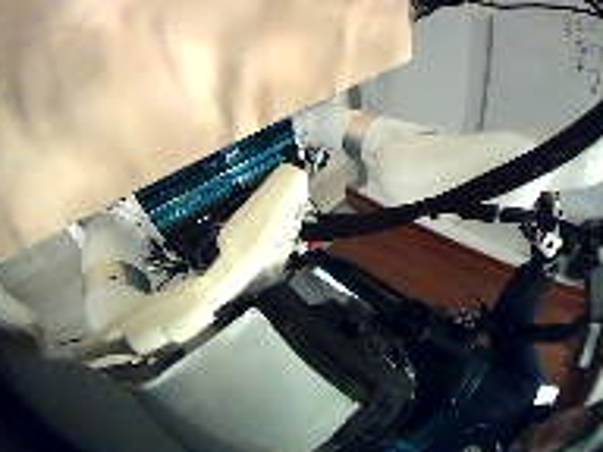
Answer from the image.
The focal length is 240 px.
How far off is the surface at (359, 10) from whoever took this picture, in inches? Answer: Maybe 13.4 inches.
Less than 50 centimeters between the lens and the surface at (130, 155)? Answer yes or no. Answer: yes
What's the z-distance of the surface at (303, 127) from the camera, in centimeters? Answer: I'd estimate 46.5 centimeters.
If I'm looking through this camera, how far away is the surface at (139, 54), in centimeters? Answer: Estimated at 21.1 centimeters.
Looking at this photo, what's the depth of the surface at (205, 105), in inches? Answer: The depth is 11.9 inches.
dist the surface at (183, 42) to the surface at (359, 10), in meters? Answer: Looks like 0.373 meters.
